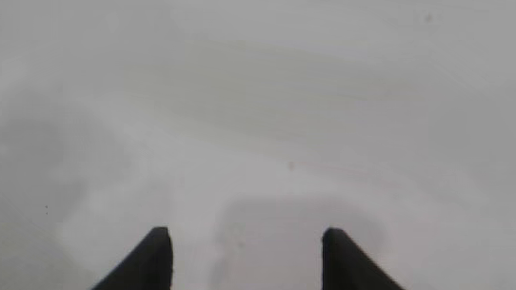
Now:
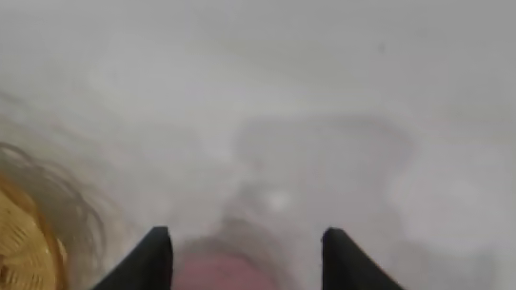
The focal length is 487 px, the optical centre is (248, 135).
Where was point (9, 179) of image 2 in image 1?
out of view
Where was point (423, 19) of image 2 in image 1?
[331, 130]
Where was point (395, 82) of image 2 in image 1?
[314, 188]
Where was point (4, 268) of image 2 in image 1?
out of view
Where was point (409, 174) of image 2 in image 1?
hidden
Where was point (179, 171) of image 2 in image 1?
out of view
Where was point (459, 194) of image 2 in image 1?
hidden
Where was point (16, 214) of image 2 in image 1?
out of view
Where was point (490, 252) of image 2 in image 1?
out of view
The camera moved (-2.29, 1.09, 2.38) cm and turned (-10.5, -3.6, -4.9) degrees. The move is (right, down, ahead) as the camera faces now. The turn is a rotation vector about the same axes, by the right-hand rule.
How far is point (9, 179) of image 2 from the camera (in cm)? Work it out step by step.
Match in image 1: out of view, so can't triangulate
Depth ≈ 27.0 cm
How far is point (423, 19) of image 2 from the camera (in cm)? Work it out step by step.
Match in image 1: (331, 130)
Lens distortion: small
Corrected for the turn = (331, 130) rotated by (10.5, 3.6, 4.9) degrees = (369, 48)
Parallax in x = 369 - 423 = -54 px
Pixels from centre = 369 - 248 = 121 px
Depth = (focal length * move right - pixels from centre * move ahead) / parallax = (487 * (-2.29) - 121 * 2.38) / (-54) = (-1115.23 - 287.98) / (-54) = -1403.21 / (-54) = 26.0 cm
